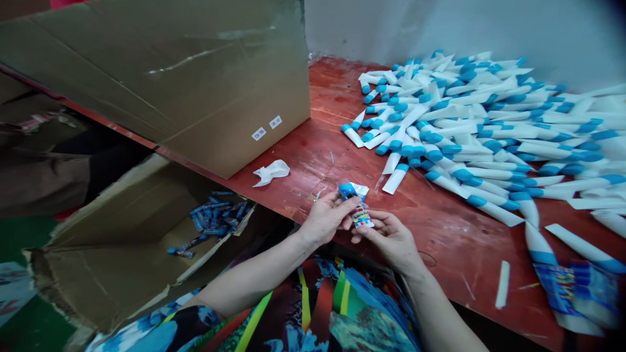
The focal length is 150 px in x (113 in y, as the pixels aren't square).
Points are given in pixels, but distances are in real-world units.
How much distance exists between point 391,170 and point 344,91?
0.458 meters

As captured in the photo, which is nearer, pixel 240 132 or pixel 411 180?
pixel 240 132

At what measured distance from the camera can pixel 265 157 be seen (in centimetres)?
45.8

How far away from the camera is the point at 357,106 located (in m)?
0.562

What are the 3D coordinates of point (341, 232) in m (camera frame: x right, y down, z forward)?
(0.062, 0.168, 0.353)

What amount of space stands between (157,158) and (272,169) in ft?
1.426

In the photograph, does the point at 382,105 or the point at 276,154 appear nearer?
the point at 276,154

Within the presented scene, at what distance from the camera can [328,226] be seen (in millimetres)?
251

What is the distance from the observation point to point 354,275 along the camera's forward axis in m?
0.336

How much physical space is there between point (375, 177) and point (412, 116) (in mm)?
264

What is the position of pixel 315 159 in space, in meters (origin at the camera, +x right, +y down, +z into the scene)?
(0.005, -0.063, 0.456)

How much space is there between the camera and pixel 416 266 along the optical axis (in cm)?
24.6

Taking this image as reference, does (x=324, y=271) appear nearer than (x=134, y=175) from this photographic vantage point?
Yes

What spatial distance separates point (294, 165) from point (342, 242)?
0.934 feet

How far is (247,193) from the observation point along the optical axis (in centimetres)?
41.1

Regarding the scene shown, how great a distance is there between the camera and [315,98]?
58.7cm

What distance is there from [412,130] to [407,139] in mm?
62

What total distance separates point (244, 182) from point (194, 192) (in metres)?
0.464

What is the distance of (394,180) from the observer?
399mm

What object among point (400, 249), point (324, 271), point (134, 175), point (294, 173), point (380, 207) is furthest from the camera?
point (134, 175)

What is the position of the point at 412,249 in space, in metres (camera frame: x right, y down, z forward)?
(0.157, 0.154, 0.252)

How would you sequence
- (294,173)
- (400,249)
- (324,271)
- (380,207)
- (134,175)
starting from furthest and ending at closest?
(134,175) → (294,173) → (380,207) → (324,271) → (400,249)

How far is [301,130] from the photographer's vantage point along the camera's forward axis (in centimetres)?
50.9
